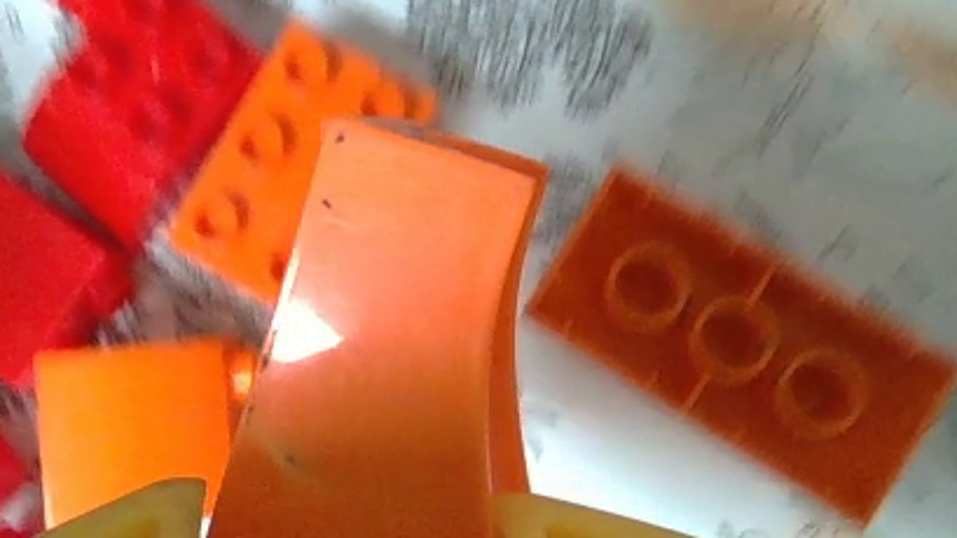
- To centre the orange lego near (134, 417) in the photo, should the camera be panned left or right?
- left
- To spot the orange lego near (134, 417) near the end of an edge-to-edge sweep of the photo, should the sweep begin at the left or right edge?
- right
